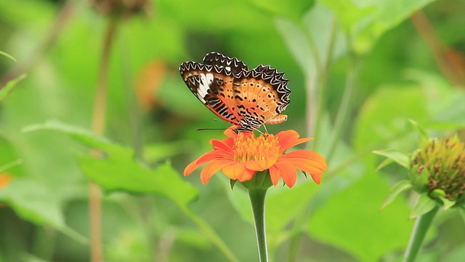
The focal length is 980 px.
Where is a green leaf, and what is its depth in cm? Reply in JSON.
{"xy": [123, 167], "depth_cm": 56.5}
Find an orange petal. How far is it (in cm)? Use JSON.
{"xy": [306, 159], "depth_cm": 45.6}
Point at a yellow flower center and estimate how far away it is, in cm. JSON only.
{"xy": [255, 147], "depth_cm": 48.2}
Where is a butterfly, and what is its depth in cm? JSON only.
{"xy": [237, 91], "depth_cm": 49.2}
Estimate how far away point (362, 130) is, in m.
0.754
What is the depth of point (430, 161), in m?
0.503
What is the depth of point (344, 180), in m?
0.668
